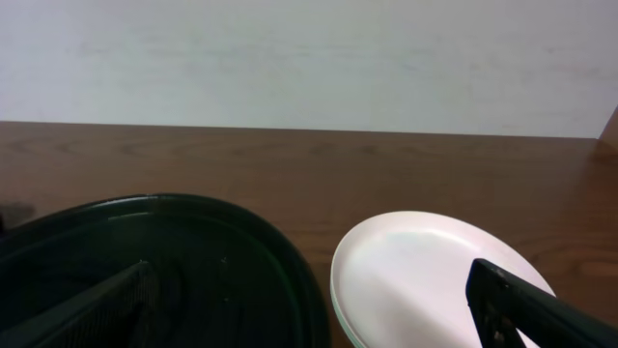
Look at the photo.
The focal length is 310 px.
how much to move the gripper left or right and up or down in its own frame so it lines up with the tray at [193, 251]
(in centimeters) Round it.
left: 12, down: 14
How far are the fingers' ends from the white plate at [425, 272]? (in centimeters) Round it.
25
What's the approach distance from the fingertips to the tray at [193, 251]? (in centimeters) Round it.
19
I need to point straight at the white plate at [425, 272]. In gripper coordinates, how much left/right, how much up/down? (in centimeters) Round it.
right: 12, down: 15
